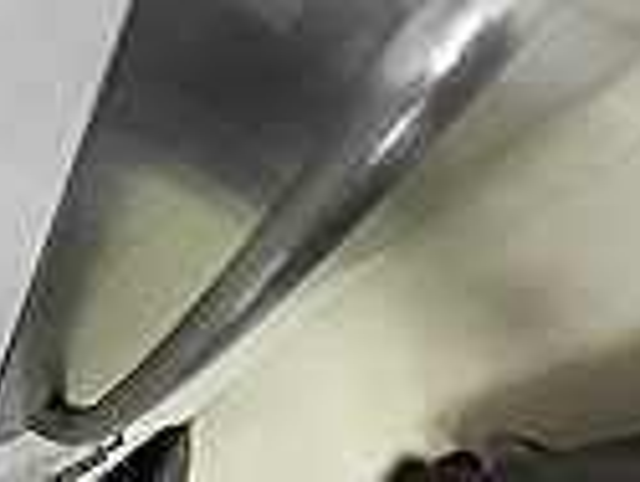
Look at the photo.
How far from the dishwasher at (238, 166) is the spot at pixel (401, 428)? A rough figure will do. 1.01 m.
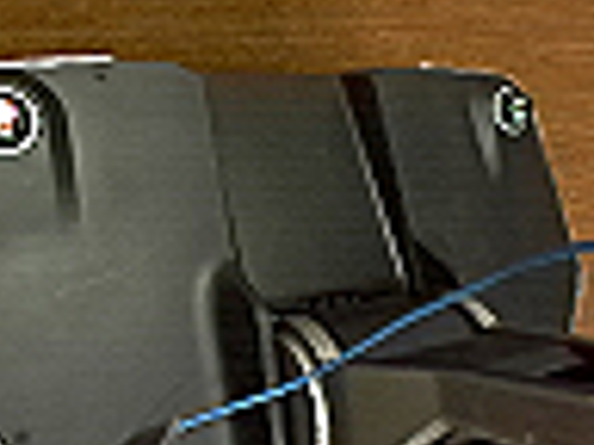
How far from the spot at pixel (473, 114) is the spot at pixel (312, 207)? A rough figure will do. 0.23 m.
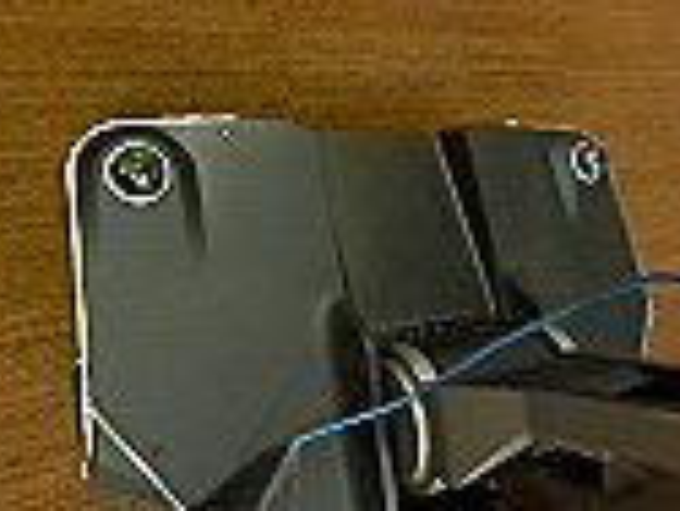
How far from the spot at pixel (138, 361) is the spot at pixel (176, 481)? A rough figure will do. 0.10 m.
